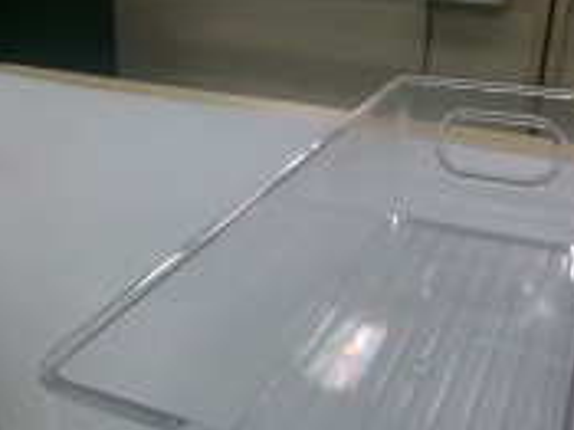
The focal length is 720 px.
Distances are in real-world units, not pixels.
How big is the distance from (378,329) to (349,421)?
0.054 metres

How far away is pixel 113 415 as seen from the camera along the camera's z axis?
0.131 m

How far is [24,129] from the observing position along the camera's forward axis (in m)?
0.503

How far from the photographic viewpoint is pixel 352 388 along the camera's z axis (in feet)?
0.806

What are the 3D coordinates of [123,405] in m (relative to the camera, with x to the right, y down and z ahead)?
(-0.031, 0.035, 0.130)

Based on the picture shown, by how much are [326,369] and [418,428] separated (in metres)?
0.042

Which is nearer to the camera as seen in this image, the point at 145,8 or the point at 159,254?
the point at 159,254

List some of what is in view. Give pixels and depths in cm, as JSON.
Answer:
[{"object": "bin", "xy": [428, 300], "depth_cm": 29.7}]

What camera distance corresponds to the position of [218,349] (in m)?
0.208

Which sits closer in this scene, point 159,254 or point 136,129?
point 159,254

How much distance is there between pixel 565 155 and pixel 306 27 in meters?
1.375

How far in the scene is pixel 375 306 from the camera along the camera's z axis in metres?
0.292

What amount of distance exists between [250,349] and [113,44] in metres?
1.375

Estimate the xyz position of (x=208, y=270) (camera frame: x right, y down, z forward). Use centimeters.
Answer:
(-2.2, 1.5, 19.5)

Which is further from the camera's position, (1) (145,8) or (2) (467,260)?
(1) (145,8)

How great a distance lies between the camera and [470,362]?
259mm

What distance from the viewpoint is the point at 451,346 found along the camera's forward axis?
267 millimetres

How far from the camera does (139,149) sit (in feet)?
1.524
